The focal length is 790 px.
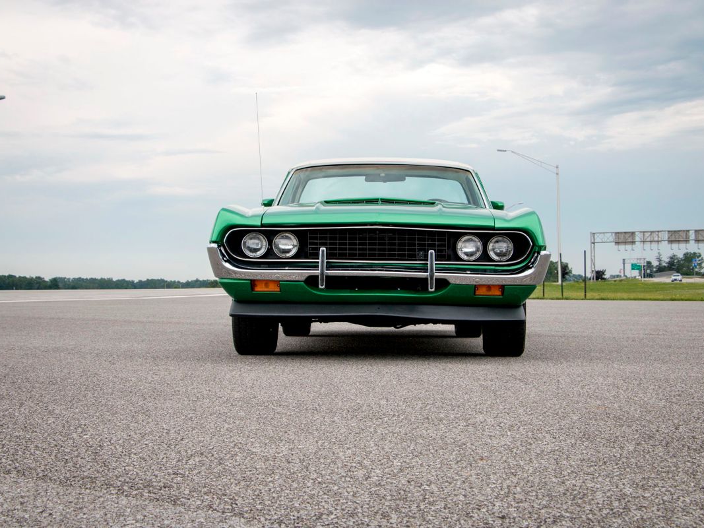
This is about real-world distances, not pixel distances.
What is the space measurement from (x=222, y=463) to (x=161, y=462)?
0.70ft

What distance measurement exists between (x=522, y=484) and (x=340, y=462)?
0.64 m

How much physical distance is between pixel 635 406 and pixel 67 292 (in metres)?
29.9

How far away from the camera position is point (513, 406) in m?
3.80

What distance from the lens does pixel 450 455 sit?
2.84m

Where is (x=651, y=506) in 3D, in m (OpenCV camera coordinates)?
(0.86, 0.70, 2.24)

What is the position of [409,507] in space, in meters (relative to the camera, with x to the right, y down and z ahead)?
(0.16, 0.69, 2.24)

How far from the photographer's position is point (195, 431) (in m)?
3.26

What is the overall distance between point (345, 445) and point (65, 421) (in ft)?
4.38

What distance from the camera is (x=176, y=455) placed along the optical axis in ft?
9.33

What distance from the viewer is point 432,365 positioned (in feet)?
17.8

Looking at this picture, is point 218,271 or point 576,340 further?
point 576,340

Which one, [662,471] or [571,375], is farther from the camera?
[571,375]

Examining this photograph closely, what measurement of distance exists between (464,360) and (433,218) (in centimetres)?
107

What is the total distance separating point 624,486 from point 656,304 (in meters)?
17.2

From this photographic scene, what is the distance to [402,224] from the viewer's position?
5.54 meters

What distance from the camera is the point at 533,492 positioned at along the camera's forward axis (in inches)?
93.5

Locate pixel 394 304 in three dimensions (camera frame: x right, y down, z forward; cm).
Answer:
(30, 29, 555)

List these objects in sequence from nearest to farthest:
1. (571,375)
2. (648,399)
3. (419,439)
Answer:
(419,439) → (648,399) → (571,375)

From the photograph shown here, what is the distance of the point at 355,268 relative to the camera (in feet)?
18.1

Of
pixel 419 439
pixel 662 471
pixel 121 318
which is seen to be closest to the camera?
pixel 662 471

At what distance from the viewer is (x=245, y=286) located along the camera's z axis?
5.61 m
